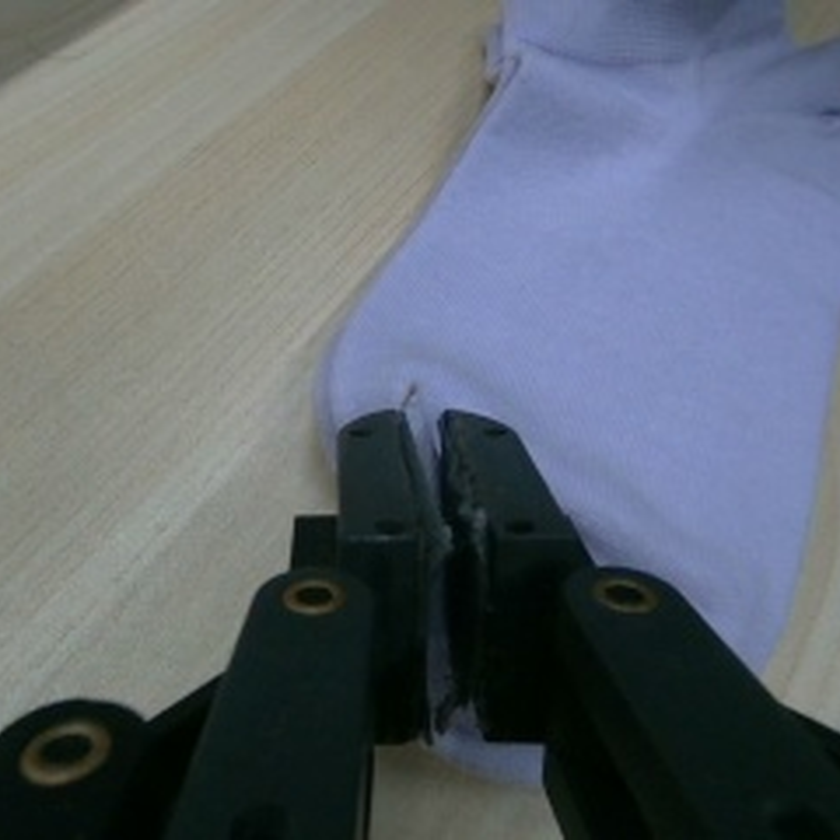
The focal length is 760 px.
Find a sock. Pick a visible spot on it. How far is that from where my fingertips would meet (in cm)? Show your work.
Where the fingertips would meet: pixel (425, 470), depth ≈ 11.4 cm
Sock: pixel (603, 299), depth ≈ 13.7 cm
Forward = object depth - fingertip depth = 13.7 - 11.4 = 2.3 cm
Right of the fingertips ≈ 3.4 cm
Down from the fingertips ≈ -2.9 cm
Total distance = sqrt(forward^2 + right^2 + down^2) = sqrt(2.3^2 + 3.4^2 + (-2.9)^2) = 5.0 cm
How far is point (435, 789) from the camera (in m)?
0.087
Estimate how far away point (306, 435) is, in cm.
12.5
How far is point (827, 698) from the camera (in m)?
0.108
